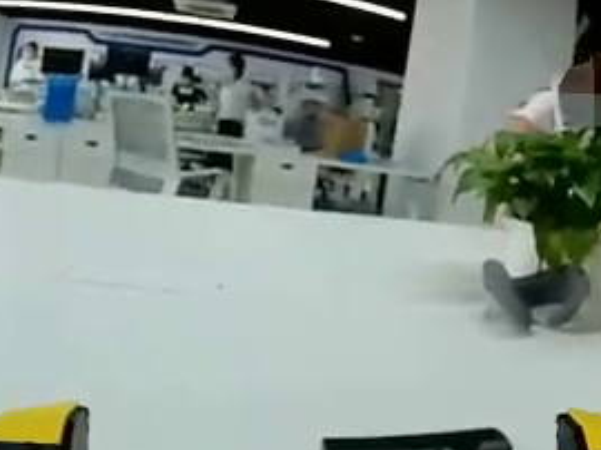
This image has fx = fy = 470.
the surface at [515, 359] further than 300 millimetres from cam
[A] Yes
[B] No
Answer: [A]
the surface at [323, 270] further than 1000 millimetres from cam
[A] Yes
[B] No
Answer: [B]
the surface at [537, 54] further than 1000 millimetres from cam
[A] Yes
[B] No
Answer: [A]
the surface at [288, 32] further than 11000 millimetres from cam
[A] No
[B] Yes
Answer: [A]
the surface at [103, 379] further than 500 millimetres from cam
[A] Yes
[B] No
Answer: [B]
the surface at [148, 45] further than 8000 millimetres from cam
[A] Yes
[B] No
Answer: [B]
